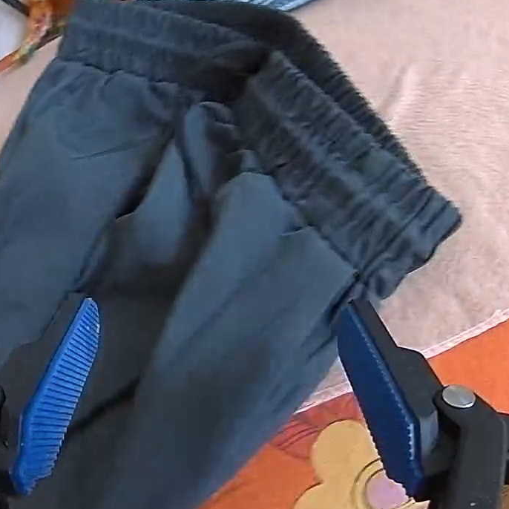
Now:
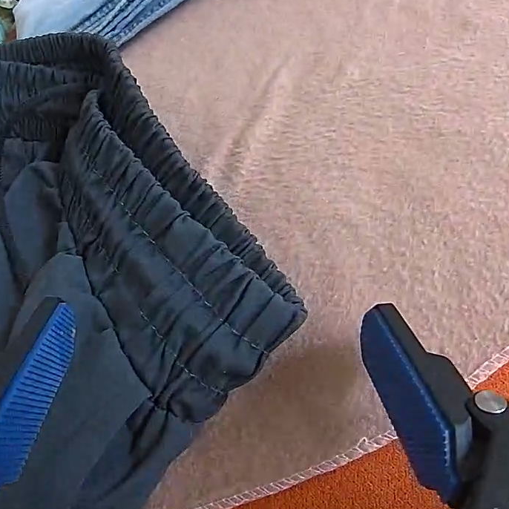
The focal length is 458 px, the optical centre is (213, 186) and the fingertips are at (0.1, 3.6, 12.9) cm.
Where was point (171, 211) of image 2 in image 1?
[366, 143]
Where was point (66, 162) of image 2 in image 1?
[250, 103]
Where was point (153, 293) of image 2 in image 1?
[352, 199]
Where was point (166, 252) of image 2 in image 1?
[362, 171]
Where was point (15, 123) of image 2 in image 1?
[176, 69]
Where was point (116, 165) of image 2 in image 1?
[315, 106]
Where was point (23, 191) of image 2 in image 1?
[194, 124]
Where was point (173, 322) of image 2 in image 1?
[373, 219]
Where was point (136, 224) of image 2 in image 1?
[334, 150]
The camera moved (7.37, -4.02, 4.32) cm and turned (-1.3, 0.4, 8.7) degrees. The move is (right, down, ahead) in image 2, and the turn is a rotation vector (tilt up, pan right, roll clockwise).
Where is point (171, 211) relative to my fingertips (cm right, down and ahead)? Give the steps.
Match in image 1: (366, 143)
Lens distortion: small
Corrected for the turn = (366, 143) rotated by (1.3, -0.4, -8.7) degrees = (354, 110)
Parallax in x = 354 - 171 = 183 px
Pixels from centre = 354 - 213 = 141 px
Depth = (focal length * move right - pixels from centre * move ahead) / parallax = (458 * 7.37 - 141 * 4.32) / 183 = (3375.46 - 609.12) / 183 = 2766.34 / 183 = 15.1 cm
Right of the camera = (x - centre x) * depth / focal length = (171 - 213) * 15.1 / 458 = -1.4 cm
Down from the camera = (y - centre y) * depth / focal length = (211 - 186) * 15.1 / 458 = 0.8 cm
From the fingertips = (right, down, depth) - fingertips = (-1.4, 0.8, 15.1) - (0.1, 3.6, 12.9) = (-1.5, -2.8, 2.2) cm
Between the fingers? no
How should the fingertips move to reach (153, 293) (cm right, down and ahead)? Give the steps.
Match in image 1: (352, 199)
Lens distortion: small
Corrected for the turn = (352, 199) rotated by (1.3, -0.4, -8.7) degrees = (348, 168)
Parallax in x = 348 - 153 = 195 px
Pixels from centre = 348 - 213 = 135 px
Depth = (focal length * move right - pixels from centre * move ahead) / parallax = (458 * 7.37 - 135 * 4.32) / 195 = (3375.46 - 583.2) / 195 = 2792.26 / 195 = 14.3 cm
Right of the camera = (x - centre x) * depth / focal length = (153 - 213) * 14.3 / 458 = -1.9 cm
Down from the camera = (y - centre y) * depth / focal length = (293 - 186) * 14.3 / 458 = 3.3 cm
From the fingertips = (right, down, depth) - fingertips = (-1.9, 3.3, 14.3) - (0.1, 3.6, 12.9) = (-2.0, -0.3, 1.4) cm
Between the fingers? maybe
